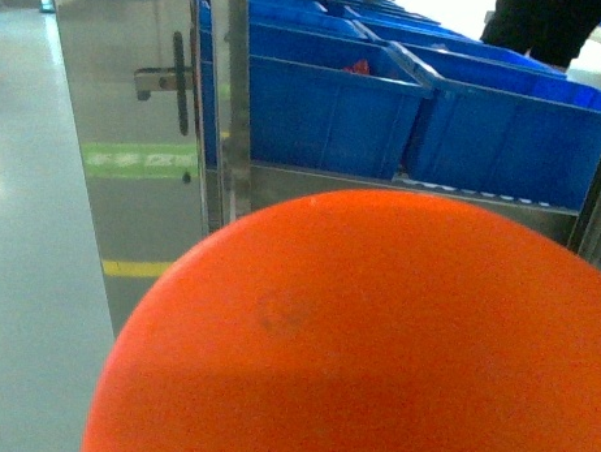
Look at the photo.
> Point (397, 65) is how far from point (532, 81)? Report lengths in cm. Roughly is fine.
roughly 39 cm
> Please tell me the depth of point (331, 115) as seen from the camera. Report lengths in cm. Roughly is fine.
roughly 83 cm
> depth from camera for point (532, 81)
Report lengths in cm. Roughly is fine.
roughly 118 cm
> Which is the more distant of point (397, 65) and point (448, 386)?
point (397, 65)
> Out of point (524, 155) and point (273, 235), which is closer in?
point (273, 235)
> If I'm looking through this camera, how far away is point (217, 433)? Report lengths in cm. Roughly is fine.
roughly 6 cm
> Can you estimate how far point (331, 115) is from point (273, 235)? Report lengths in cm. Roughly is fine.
roughly 77 cm
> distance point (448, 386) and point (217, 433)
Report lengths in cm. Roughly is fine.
roughly 3 cm
